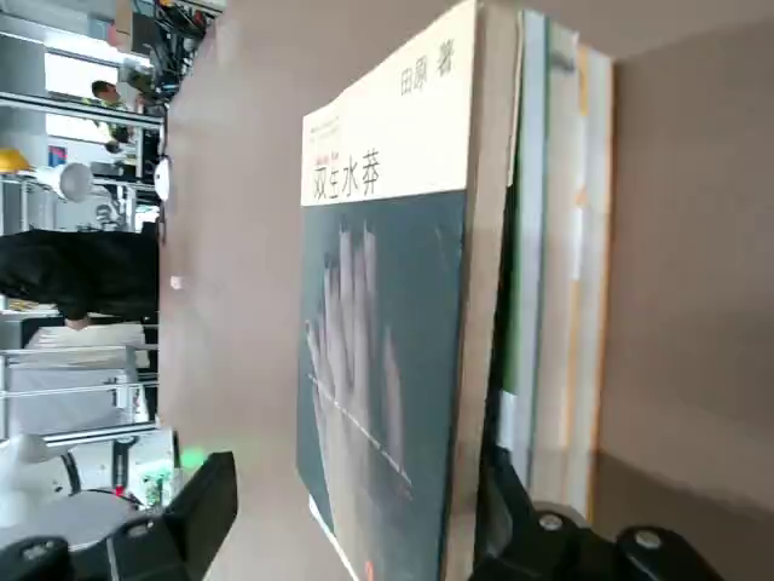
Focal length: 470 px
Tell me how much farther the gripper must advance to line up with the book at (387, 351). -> 0.022m.
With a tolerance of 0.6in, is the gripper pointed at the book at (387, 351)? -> No.
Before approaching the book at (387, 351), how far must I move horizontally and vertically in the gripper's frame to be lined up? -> Right 0.008m, then up 0.030m.
